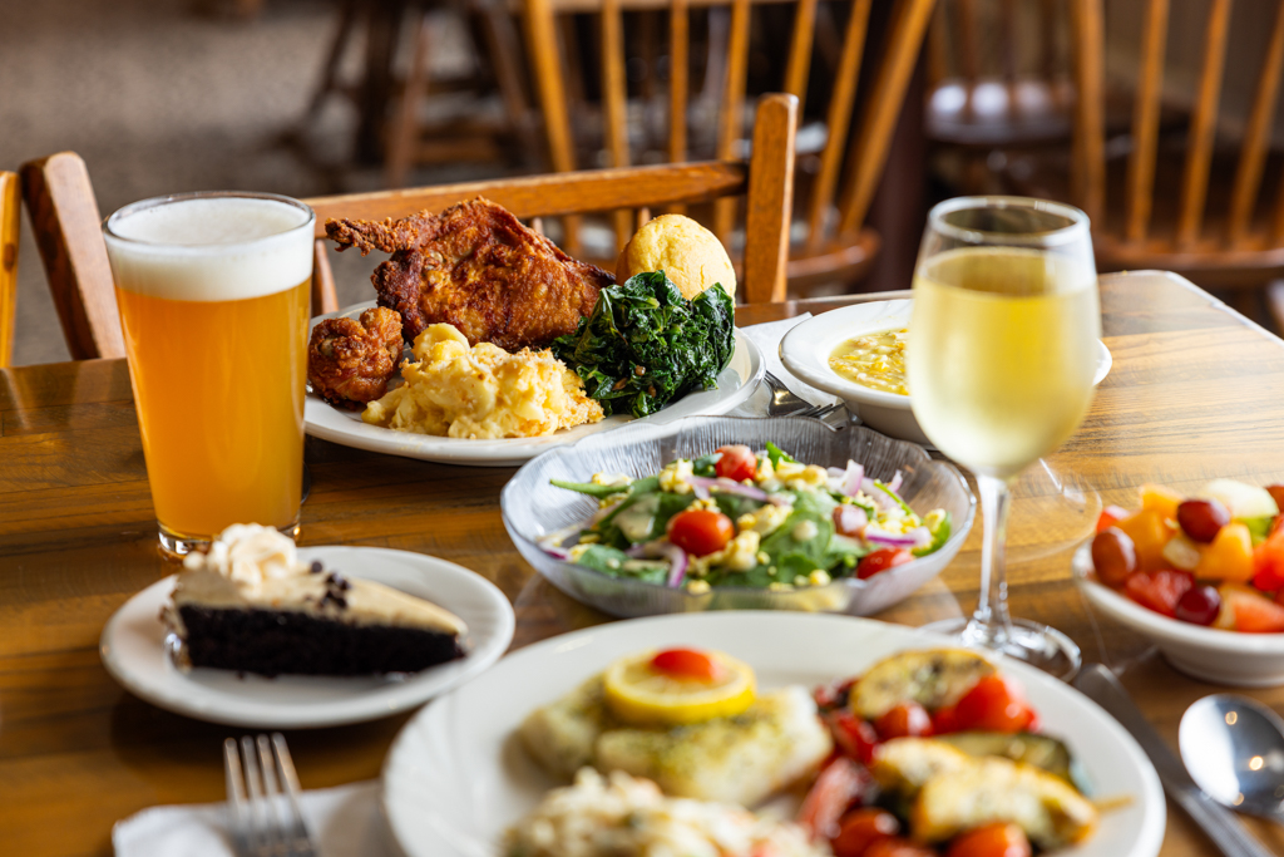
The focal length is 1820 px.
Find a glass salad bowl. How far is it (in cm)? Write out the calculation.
Location: (707, 436)
Edges: (503, 513), (973, 510)
Span in the image = √((973 - 503)² + (513 - 510)²) = 470 px
Physical span ≈ 20.8 cm
Depth = focal length · physical span / span in the image = 1820 · 20.8 / 470 = 80.5 cm
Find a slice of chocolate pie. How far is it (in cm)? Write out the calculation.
Location: (299, 614)
Edges: (174, 591), (463, 648)
Span in the image = √((463 - 174)² + (648 - 591)²) = 295 px
Physical span ≈ 11.0 cm
Depth = focal length · physical span / span in the image = 1820 · 11.0 / 295 = 67.9 cm
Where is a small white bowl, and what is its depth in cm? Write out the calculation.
Location: (855, 395)
Edges: (781, 346), (1100, 383)
Span in the image = √((1100 - 781)² + (383 - 346)²) = 321 px
Physical span ≈ 16.3 cm
Depth = focal length · physical span / span in the image = 1820 · 16.3 / 321 = 92.4 cm
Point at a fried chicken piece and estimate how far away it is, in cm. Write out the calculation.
Location: (477, 274)
Edges: (330, 237), (594, 303)
Span in the image = √((594 - 330)² + (303 - 237)²) = 272 px
Physical span ≈ 14.5 cm
Depth = focal length · physical span / span in the image = 1820 · 14.5 / 272 = 97.0 cm
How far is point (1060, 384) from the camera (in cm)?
67.6
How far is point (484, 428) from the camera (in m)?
0.863
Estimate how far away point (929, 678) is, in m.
0.638
